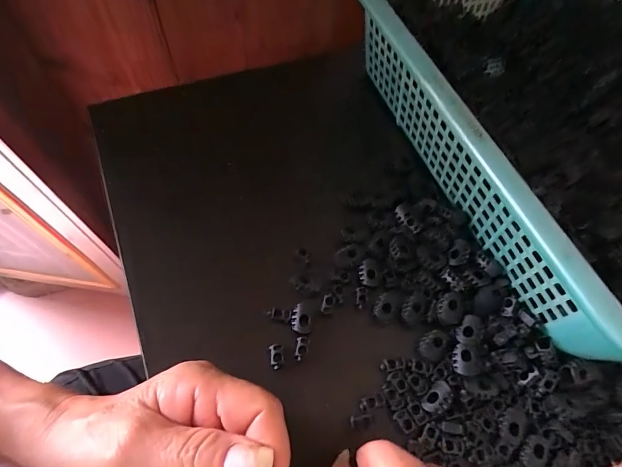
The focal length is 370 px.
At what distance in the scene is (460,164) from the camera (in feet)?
0.865

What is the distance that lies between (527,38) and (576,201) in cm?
17.5

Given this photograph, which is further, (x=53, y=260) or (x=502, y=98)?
(x=53, y=260)

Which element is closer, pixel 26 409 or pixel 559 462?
pixel 26 409

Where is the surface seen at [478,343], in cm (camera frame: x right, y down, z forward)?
(11.0, 7.2, 24.4)

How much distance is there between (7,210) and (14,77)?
1.075 ft

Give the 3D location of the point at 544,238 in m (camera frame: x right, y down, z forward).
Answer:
(0.119, 0.002, 0.189)

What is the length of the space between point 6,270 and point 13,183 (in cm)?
48.3

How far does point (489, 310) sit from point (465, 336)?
0.081ft

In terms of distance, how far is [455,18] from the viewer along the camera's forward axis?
380mm

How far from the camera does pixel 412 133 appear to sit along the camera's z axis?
0.319m

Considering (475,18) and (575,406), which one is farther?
(475,18)

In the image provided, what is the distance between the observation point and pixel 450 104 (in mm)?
232

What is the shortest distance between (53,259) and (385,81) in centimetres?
74.2

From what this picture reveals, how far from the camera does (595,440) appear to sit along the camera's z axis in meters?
0.228

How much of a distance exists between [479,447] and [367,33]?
31.8 centimetres

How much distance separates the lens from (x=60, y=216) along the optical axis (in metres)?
0.549

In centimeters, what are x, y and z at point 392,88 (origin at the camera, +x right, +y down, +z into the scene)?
(7.0, -12.4, 31.7)

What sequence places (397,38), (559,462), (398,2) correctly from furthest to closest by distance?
(398,2) → (397,38) → (559,462)

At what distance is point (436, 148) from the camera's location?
0.286 meters

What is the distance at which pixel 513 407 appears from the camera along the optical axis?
9.25 inches

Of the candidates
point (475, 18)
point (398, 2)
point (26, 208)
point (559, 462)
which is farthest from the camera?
point (26, 208)

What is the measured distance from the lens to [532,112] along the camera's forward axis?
0.355 metres
